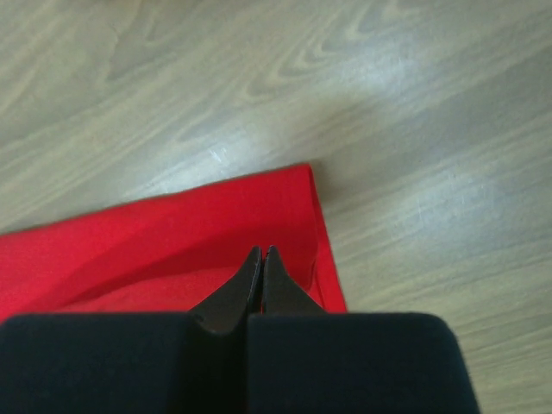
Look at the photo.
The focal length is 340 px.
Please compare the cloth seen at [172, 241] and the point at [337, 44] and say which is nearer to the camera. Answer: The point at [337, 44].
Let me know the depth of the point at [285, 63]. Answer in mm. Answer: About 202 millimeters.
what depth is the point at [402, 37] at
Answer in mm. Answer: About 186 millimeters.
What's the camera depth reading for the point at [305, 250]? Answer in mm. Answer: About 226 millimeters.
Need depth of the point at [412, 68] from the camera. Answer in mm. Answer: About 189 millimeters.
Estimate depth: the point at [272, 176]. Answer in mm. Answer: About 220 millimeters.
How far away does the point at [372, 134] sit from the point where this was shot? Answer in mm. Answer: About 203 millimeters.
